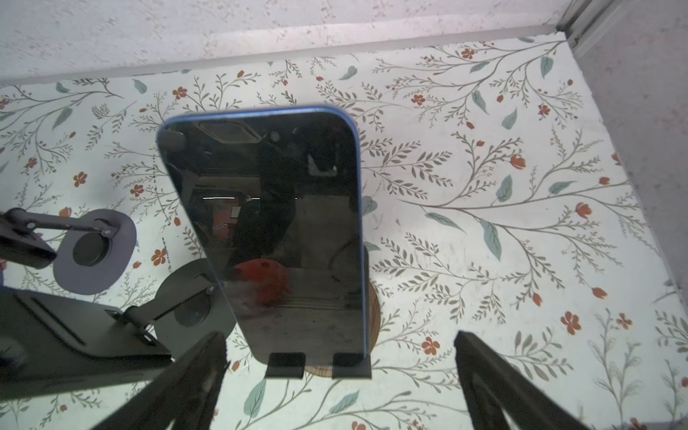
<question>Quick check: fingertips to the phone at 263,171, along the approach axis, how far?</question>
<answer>21 mm from the fingertips.</answer>
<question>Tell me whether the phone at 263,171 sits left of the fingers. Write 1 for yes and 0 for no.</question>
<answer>1</answer>
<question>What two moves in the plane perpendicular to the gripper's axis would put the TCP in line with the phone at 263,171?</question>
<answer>It's 29 mm to the left and 61 mm up in the gripper's frame.</answer>
